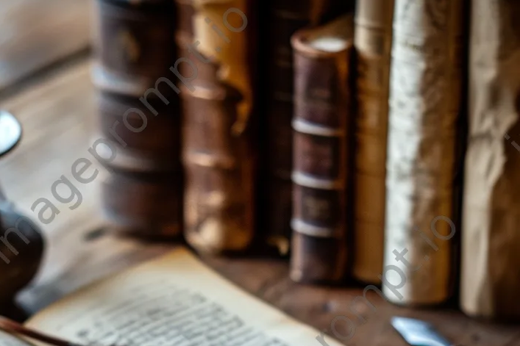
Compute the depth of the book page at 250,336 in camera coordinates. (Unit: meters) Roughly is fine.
approx. 0.86 m
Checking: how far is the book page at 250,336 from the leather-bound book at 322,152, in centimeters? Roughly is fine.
approx. 10 cm
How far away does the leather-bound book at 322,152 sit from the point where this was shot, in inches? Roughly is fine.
approx. 35 in
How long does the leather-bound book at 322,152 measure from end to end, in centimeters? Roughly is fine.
approx. 13 cm
